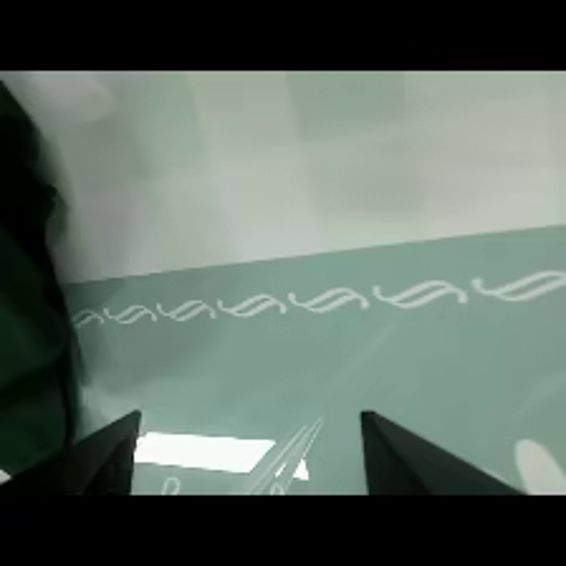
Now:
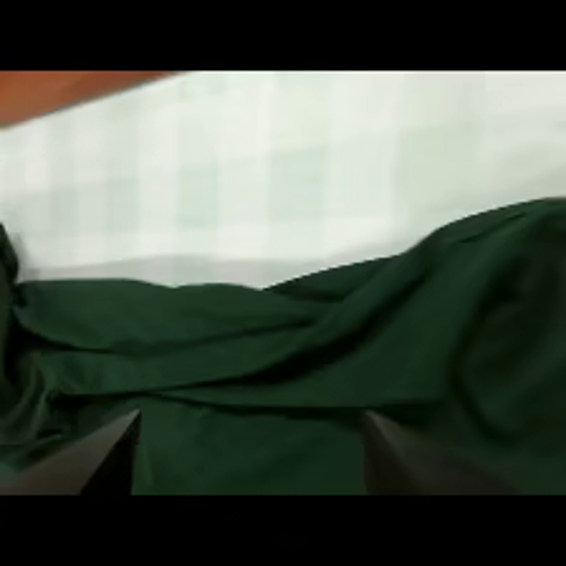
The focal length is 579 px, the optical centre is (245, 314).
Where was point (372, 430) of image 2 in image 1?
on the gripper
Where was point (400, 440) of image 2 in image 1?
on the gripper
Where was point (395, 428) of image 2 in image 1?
on the gripper
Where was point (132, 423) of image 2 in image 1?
on the gripper
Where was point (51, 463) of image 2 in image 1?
on the gripper
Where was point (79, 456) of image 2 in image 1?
on the gripper
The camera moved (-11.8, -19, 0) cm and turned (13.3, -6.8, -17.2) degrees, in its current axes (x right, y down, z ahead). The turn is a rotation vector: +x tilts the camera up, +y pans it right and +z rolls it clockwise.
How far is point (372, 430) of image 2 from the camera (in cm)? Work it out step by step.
In image 1: it moves with the camera, so can't triangulate
Depth: about 18.3 cm
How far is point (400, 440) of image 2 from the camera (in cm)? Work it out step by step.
In image 1: it moves with the camera, so can't triangulate
Depth: about 16.6 cm
